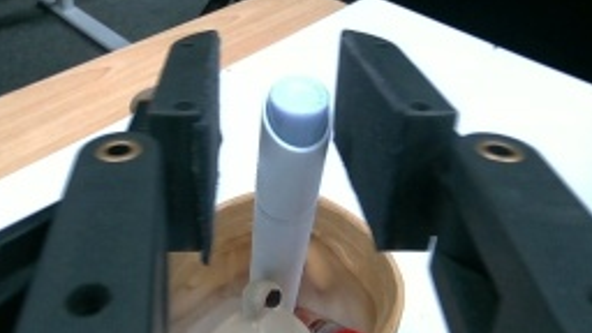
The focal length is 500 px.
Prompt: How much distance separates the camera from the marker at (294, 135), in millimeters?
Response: around 80 millimeters

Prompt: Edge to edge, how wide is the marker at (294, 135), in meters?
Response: around 0.011 meters

